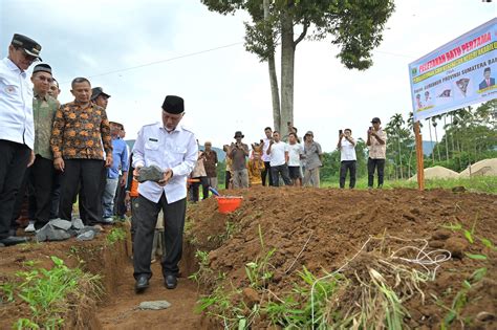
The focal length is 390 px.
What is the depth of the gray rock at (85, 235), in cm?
419.1
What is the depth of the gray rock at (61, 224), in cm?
409.8
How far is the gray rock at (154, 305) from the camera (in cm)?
337.0
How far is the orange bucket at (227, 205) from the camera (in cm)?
527.3
